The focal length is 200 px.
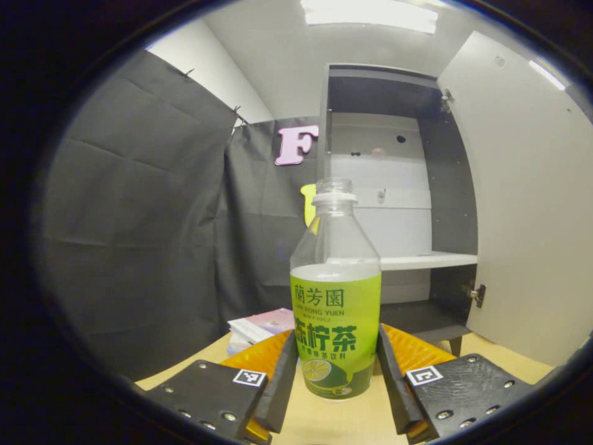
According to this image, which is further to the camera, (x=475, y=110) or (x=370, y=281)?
(x=475, y=110)

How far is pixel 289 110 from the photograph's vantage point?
106.19 inches

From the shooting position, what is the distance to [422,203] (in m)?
0.58

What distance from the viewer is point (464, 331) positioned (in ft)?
0.83

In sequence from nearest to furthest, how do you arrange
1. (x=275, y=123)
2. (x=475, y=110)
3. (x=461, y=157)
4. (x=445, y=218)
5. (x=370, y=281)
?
(x=370, y=281)
(x=475, y=110)
(x=461, y=157)
(x=445, y=218)
(x=275, y=123)

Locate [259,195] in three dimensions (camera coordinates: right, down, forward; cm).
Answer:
(-21.1, -16.8, 107.6)

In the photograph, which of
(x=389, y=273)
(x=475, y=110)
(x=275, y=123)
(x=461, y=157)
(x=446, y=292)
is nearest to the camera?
(x=475, y=110)

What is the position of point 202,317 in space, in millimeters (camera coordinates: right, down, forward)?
(-502, 528, 812)

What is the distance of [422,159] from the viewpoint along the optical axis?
1.956 ft

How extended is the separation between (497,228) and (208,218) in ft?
3.82

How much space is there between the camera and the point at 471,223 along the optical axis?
33.5cm

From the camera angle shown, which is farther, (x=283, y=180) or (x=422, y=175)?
(x=283, y=180)

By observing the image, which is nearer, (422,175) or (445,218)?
(445,218)

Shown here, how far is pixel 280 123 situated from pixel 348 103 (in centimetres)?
79.5

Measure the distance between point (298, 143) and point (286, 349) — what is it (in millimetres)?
1253

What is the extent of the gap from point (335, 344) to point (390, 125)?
0.84m

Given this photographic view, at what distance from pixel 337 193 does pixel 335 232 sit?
0.03 meters

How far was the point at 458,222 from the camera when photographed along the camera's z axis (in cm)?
39.4

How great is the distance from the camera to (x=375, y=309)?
0.10 meters

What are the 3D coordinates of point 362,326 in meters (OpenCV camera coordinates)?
(0.036, 0.069, 0.095)

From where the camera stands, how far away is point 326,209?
0.12 metres

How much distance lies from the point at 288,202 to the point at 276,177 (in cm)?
19.8

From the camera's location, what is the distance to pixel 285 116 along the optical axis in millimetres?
2855
